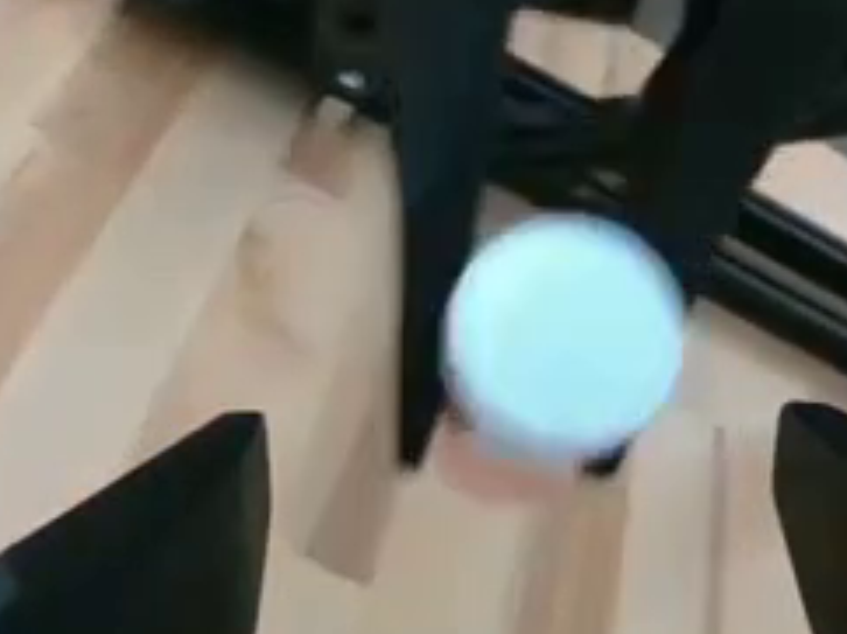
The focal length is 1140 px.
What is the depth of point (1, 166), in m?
0.40
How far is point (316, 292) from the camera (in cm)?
43.4
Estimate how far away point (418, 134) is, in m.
0.15
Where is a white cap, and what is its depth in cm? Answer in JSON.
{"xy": [561, 324], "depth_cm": 12.5}
